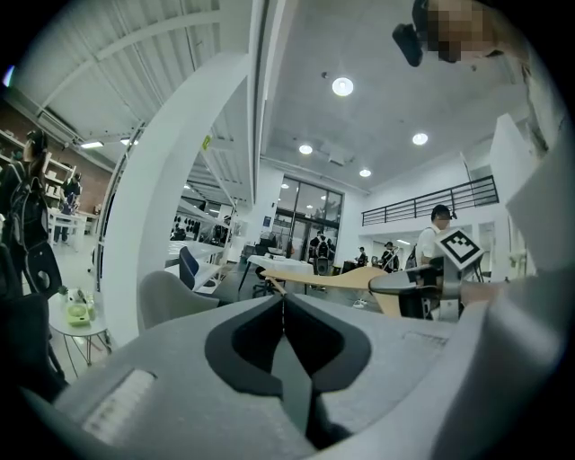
> Compute the depth of the spot at <326, 225> in camera coordinates. Reply in plain English.
About 6.71 m.
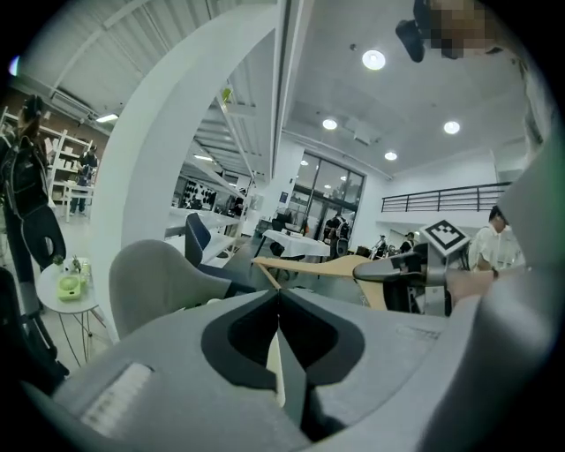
> Compute the depth of the spot at <279, 202> in camera coordinates. Reply in plain English.
About 5.56 m.
